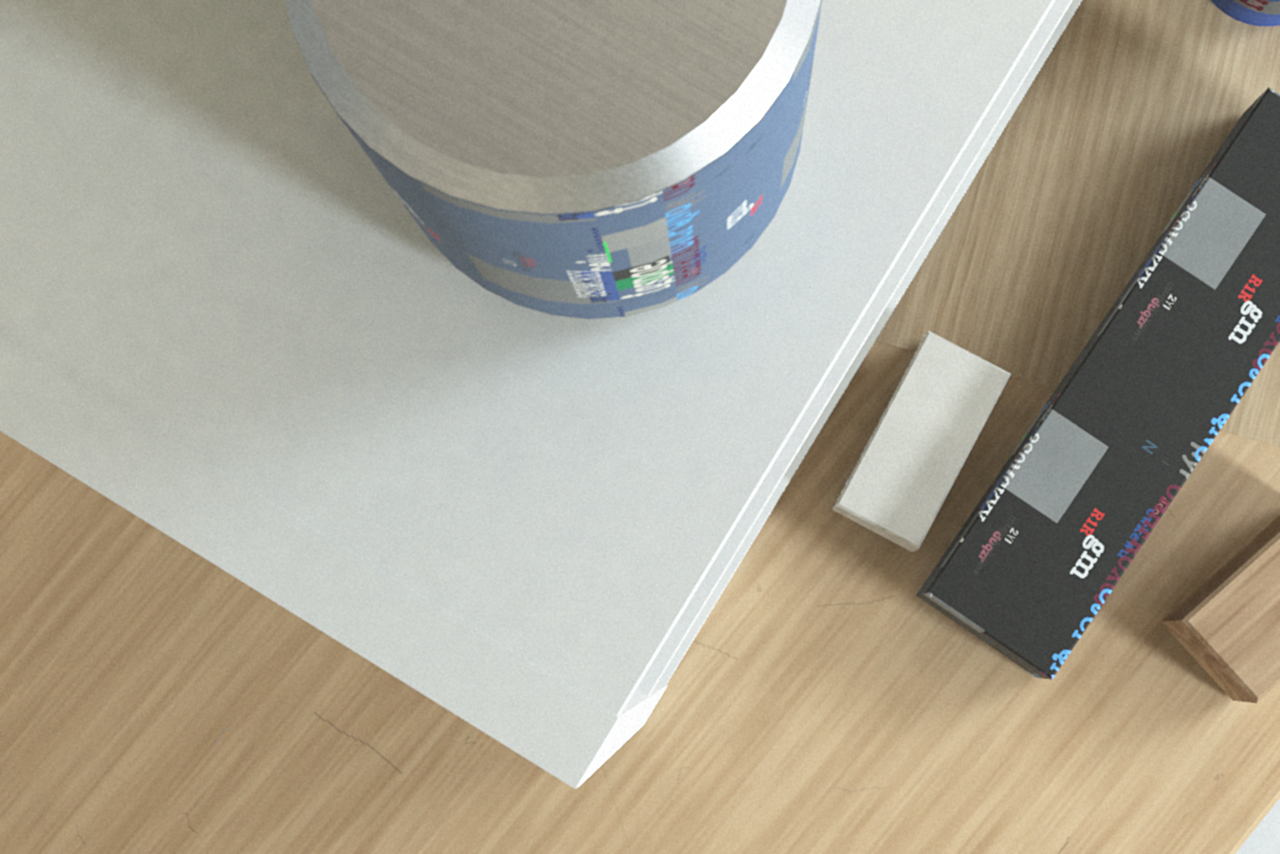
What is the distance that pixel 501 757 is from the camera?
74.8 centimetres

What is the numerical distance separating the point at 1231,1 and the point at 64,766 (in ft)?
1.464

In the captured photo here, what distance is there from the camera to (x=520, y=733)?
41.1 cm

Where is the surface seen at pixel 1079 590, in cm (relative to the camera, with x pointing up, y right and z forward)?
(-4.9, 13.3, 70.9)

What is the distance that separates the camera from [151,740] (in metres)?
0.753

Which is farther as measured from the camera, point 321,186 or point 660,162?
point 321,186

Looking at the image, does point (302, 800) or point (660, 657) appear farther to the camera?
point (302, 800)

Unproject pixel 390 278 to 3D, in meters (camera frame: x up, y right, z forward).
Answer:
(0.027, -0.045, 0.420)

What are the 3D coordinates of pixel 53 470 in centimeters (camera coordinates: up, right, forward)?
(-1.4, -19.0, 76.2)

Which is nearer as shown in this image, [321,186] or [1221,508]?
[321,186]

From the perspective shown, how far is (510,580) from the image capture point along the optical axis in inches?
16.31

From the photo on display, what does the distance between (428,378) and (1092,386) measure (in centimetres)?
34.4

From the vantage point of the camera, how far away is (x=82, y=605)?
75.7 cm

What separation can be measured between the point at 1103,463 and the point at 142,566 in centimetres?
30.7

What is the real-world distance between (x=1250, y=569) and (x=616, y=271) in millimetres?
398

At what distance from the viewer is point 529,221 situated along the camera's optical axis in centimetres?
32.0

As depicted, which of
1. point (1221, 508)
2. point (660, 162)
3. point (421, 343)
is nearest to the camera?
point (660, 162)

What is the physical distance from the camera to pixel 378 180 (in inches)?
16.61

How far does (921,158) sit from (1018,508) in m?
0.309

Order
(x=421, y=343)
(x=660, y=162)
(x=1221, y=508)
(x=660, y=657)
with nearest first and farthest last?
1. (x=660, y=162)
2. (x=421, y=343)
3. (x=660, y=657)
4. (x=1221, y=508)

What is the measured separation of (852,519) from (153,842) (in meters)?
0.246

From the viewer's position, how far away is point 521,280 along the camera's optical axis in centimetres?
37.9

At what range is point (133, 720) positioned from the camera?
753 millimetres
